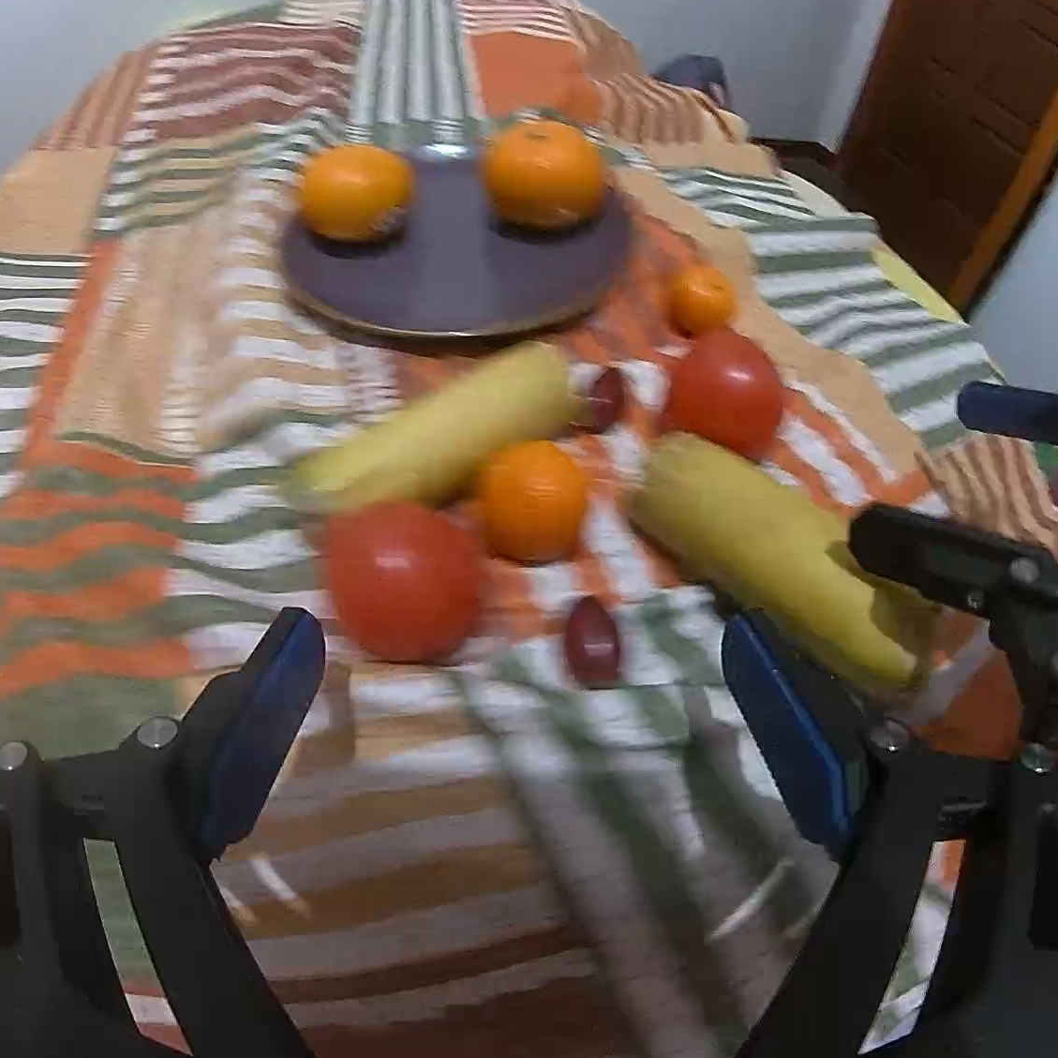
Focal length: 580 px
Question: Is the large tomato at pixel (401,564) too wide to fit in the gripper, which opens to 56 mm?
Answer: no

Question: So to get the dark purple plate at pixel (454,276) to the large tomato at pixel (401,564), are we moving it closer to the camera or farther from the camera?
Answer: closer

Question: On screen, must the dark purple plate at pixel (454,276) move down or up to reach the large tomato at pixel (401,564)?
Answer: down

